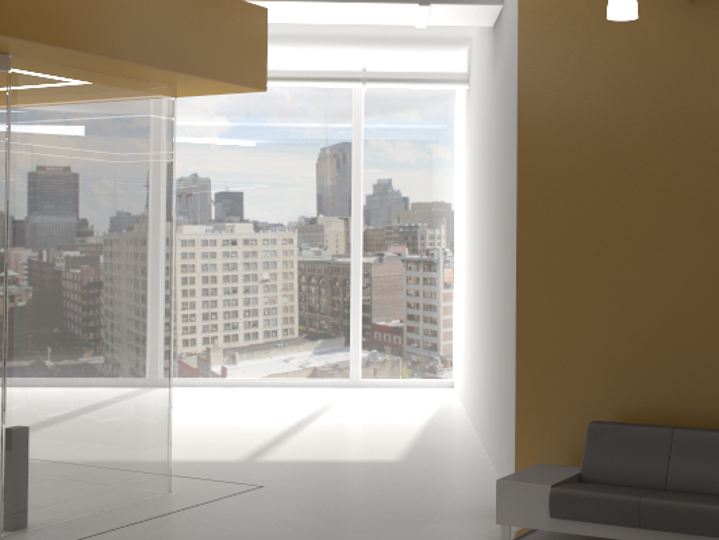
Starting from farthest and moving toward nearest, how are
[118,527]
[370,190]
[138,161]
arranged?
[370,190] → [138,161] → [118,527]

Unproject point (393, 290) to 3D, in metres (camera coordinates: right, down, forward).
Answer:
(0.50, 0.29, 17.27)

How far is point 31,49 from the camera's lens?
810 cm

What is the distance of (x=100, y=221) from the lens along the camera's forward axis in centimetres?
912

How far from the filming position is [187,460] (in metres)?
11.3

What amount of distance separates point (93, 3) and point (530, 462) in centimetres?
462

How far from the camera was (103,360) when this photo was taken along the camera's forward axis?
9184 mm

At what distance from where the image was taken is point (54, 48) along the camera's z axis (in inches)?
316

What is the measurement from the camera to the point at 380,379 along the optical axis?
17285 mm

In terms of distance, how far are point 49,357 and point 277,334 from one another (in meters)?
8.68

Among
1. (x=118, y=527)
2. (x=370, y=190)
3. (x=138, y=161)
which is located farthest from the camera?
(x=370, y=190)

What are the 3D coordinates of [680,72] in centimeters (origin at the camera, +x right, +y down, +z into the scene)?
(232, -143, 849)

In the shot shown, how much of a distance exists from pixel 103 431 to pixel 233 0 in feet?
11.5

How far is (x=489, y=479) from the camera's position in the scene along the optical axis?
10.4 meters

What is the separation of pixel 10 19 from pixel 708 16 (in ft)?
15.6

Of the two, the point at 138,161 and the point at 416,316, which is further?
the point at 416,316

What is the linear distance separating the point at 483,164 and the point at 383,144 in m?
5.03

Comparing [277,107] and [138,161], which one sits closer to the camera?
[138,161]

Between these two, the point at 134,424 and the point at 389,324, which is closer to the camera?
the point at 134,424

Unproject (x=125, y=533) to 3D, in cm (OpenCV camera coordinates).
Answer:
(-161, 181, 847)

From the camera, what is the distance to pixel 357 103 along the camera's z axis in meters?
17.2

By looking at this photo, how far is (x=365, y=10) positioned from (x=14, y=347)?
4333 millimetres

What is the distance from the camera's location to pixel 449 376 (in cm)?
1727
